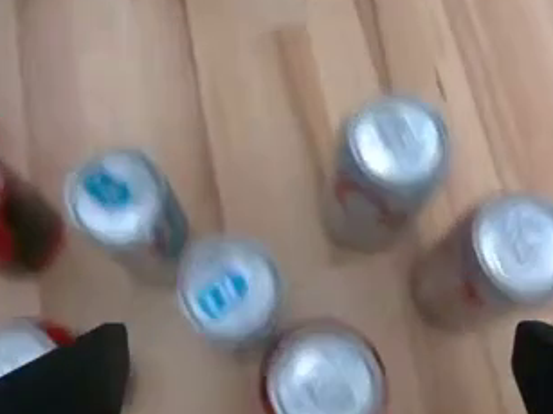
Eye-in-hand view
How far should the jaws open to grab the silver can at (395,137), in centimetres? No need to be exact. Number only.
5

